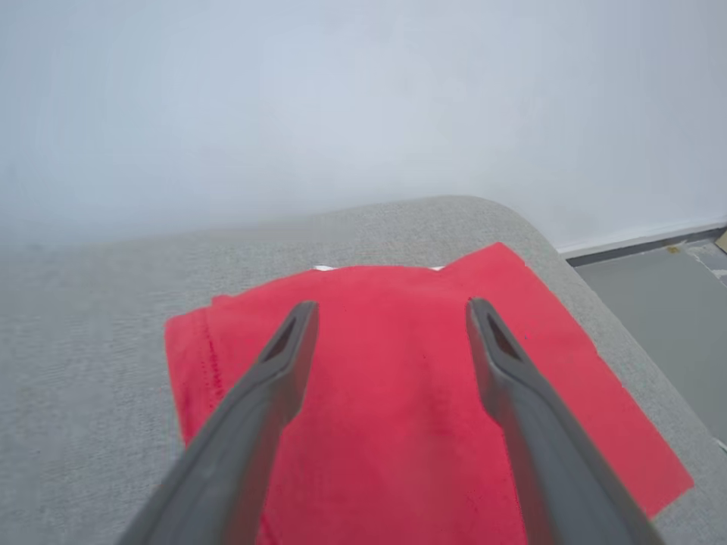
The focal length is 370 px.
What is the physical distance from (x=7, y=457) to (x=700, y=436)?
0.397 metres

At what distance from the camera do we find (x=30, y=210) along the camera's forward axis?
1.362 feet

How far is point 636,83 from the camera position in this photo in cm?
48.2

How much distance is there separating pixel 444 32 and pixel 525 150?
0.653ft

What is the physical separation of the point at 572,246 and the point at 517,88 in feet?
1.148

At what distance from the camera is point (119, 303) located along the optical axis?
0.273 m

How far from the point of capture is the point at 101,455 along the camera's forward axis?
0.626 ft

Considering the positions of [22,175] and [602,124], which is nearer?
[22,175]

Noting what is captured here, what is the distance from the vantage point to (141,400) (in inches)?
8.42

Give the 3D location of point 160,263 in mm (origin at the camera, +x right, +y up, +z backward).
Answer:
(-158, 6, -310)

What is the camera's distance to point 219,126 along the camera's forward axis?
1.333 ft

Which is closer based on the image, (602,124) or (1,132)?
(1,132)

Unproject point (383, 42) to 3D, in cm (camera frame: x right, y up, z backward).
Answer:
(2.1, 23.1, -38.9)

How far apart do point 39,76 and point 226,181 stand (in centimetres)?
17.0

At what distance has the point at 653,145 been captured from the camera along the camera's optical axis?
1.835 feet

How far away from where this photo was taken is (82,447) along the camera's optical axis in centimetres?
19.4

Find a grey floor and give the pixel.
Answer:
(676,341)
